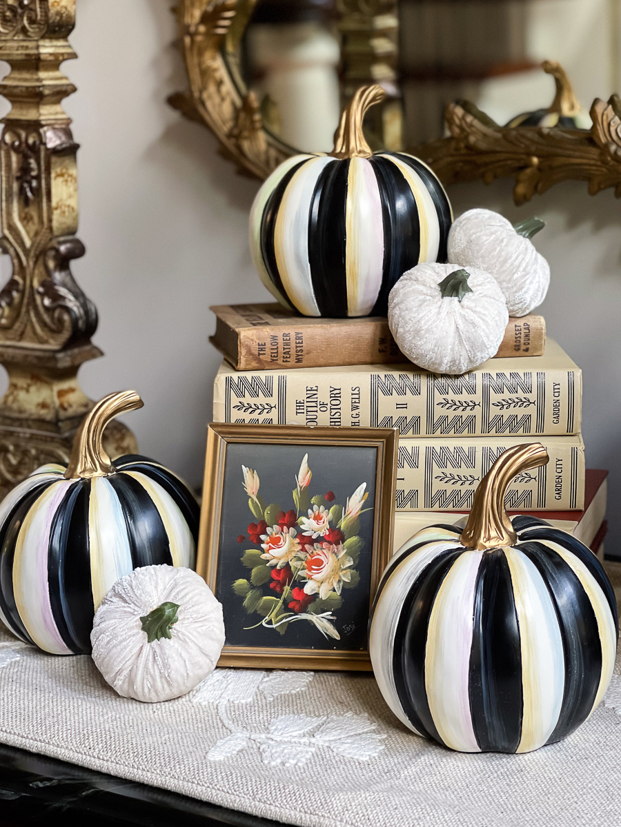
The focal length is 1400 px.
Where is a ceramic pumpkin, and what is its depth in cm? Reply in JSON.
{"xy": [346, 222], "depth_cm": 78.5}
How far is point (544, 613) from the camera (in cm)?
66.2
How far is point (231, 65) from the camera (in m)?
0.994
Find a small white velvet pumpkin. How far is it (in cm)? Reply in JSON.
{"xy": [157, 633], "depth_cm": 70.7}
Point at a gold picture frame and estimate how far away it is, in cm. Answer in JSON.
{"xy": [216, 522], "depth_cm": 77.8}
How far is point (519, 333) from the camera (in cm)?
80.7
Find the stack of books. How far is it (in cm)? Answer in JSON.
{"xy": [419, 410], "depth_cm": 78.2}
